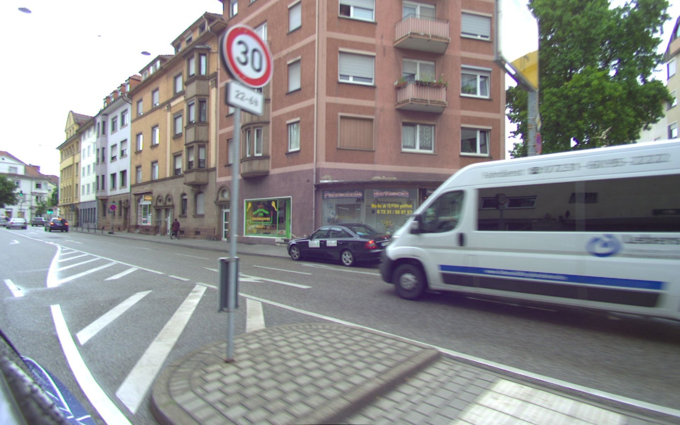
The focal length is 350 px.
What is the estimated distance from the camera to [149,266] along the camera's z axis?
11653mm

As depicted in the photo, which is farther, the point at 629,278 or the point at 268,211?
the point at 268,211

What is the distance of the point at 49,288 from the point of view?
7736 millimetres

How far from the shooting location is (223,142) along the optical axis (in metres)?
23.9

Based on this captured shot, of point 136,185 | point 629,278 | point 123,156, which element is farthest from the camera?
point 123,156

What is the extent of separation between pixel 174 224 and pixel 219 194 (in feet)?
18.4

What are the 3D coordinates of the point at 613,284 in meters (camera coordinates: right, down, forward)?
(3.48, 0.89, 4.40)

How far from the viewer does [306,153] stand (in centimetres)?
1811

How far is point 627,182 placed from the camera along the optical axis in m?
4.38

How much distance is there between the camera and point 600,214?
4.67 m

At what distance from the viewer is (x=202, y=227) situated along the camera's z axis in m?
25.8

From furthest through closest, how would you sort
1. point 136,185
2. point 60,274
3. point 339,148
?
point 136,185 → point 339,148 → point 60,274

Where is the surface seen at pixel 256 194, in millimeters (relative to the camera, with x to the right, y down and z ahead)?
(-4661, -994, 21089)

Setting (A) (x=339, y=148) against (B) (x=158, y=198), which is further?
(B) (x=158, y=198)

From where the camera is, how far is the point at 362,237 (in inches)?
477

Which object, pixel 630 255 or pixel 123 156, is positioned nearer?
pixel 630 255

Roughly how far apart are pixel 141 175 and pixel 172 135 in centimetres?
774

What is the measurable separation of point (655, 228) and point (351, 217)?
1346 centimetres

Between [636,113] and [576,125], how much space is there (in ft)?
9.65

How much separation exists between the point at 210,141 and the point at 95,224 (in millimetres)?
32597

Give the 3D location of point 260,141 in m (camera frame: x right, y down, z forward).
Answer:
(-4.43, -4.02, 21.06)

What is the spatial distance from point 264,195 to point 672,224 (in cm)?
1833

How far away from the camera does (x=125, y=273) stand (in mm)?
9907
